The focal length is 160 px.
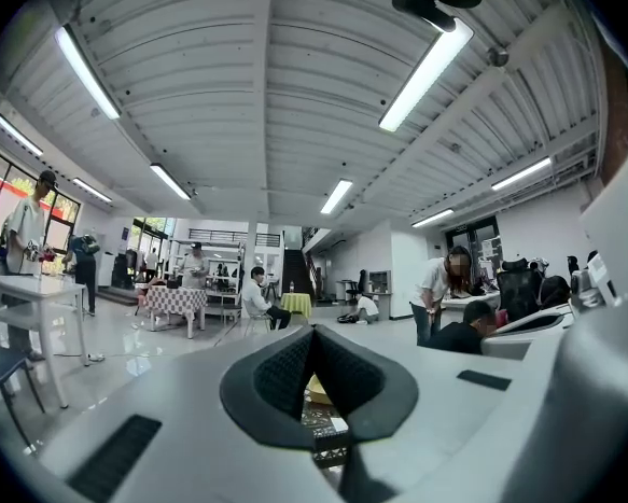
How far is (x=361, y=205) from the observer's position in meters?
3.386

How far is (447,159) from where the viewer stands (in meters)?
1.966

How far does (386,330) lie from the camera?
2.928 metres

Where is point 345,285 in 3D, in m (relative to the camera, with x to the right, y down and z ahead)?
(1.104, 1.224, 5.627)

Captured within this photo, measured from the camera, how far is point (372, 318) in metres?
3.548

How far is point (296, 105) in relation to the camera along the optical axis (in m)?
1.403

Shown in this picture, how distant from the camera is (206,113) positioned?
134.5 cm

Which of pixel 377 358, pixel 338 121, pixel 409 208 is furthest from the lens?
pixel 409 208

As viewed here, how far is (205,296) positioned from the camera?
256.2 cm

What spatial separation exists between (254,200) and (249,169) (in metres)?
1.136

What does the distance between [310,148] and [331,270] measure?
5196mm

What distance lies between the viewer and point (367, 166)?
94.42 inches

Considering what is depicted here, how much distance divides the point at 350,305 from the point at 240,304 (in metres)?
3.017

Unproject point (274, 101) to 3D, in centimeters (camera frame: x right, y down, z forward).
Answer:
(-42.6, -162.7, 134.4)

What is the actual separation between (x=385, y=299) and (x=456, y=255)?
9.869 feet

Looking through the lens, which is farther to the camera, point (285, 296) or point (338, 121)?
point (285, 296)

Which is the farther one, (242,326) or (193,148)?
(242,326)

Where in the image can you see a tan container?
(316,388)
